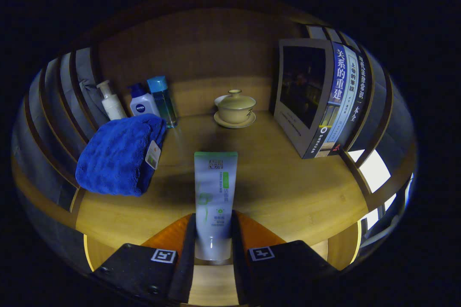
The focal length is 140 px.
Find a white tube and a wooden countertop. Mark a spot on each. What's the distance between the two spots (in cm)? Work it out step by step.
White tube: at (214, 200), depth ≈ 12.0 cm
Wooden countertop: at (286, 188), depth ≈ 18.9 cm
Gap in the image plane ≈ 11.1 cm
Depth gap = 18.9 - 12.0 = 6.9 cm
Distance = √(gap in the image plane² + depth gap²) = √(11.1² + 6.9²) = 13.1 cm
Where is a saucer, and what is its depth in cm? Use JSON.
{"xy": [235, 125], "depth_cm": 29.5}
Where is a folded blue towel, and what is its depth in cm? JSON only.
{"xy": [120, 158], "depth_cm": 18.5}
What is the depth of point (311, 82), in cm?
14.9
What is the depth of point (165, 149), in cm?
28.0
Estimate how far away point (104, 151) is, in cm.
19.7
